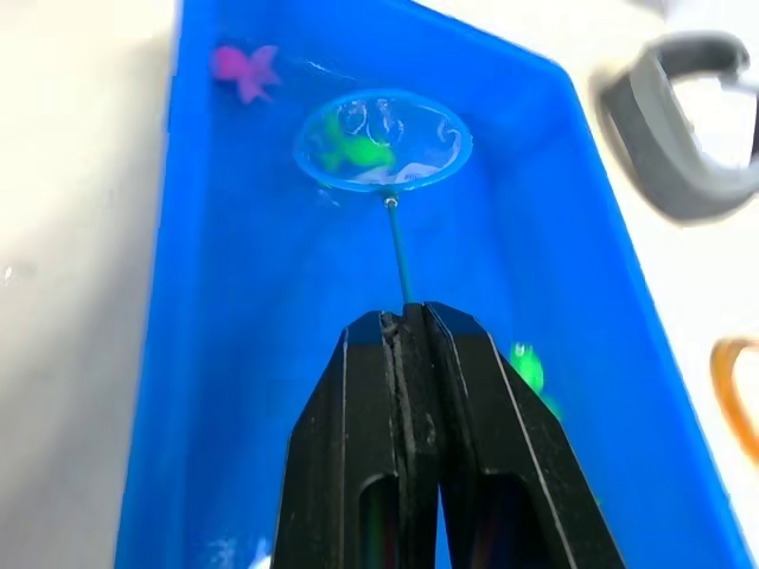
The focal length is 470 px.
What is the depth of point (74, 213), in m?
0.168
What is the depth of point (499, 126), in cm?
26.1
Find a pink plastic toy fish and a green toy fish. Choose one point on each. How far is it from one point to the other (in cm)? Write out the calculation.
Pink plastic toy fish: pixel (252, 71), depth: about 21.1 cm
Green toy fish: pixel (362, 151), depth: about 21.0 cm
Gap across the image: about 6.3 cm
Depth gap = 21.1 - 21.0 = 0.1 cm
Total distance = sqrt(gap across the image^2 + depth gap^2) = sqrt(6.3^2 + 0.1^2) = 6.3 cm
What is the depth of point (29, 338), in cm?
14.5
